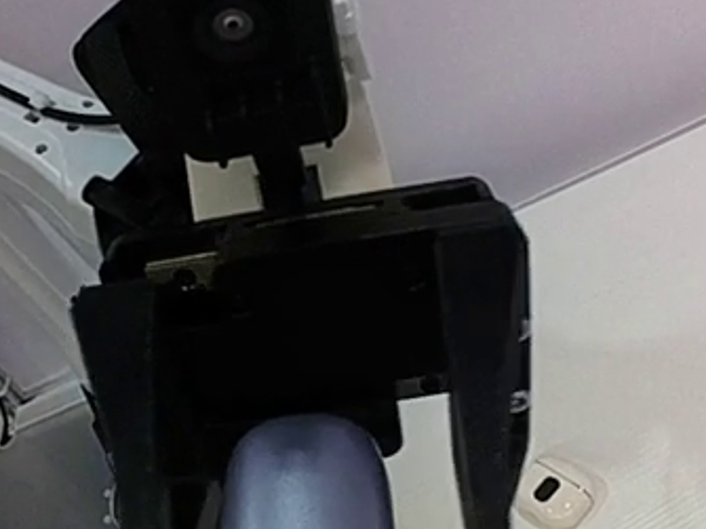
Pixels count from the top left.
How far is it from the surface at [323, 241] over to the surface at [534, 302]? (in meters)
0.481 meters

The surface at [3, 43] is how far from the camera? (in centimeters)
55.6 centimeters

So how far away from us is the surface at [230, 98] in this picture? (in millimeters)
139 millimeters

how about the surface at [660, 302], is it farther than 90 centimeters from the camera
nope

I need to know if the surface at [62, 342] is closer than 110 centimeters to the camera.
yep

